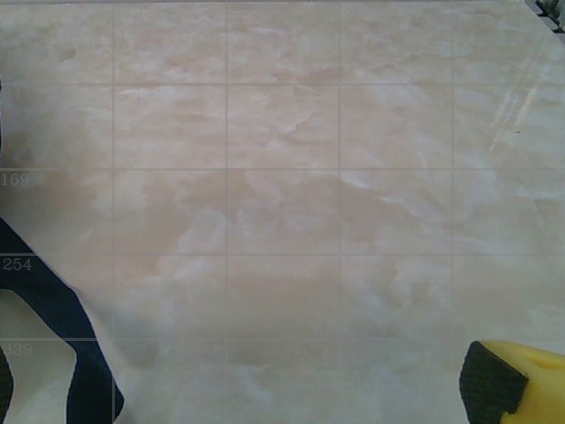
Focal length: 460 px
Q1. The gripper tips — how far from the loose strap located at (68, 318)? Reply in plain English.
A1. Roughly 12.0 cm.

